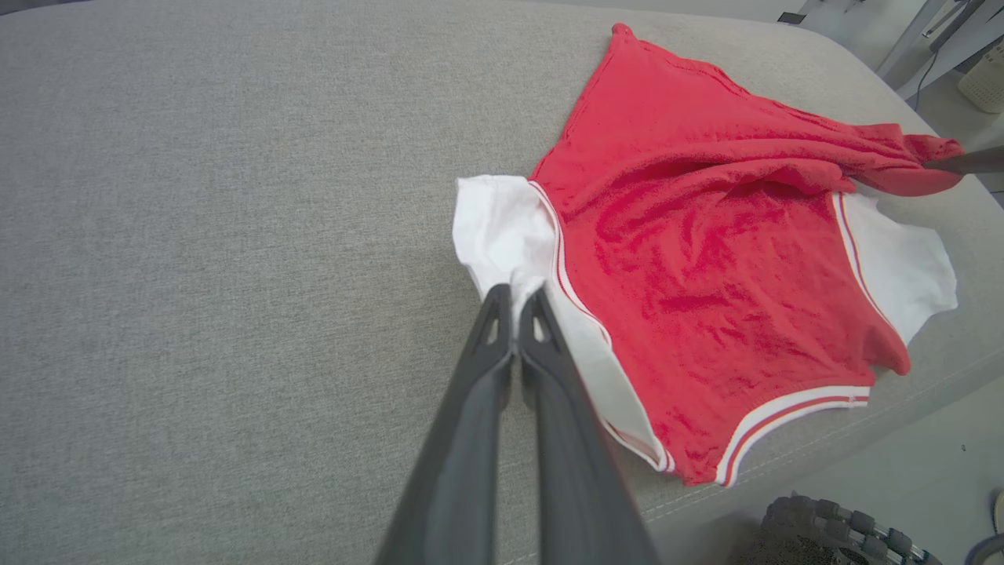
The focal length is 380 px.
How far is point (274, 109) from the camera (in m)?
0.263
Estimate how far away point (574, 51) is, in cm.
36.3
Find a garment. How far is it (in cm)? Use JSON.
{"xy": [740, 287], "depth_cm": 25.4}
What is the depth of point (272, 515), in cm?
17.1
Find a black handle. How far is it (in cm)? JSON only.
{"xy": [441, 534], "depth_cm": 5.1}
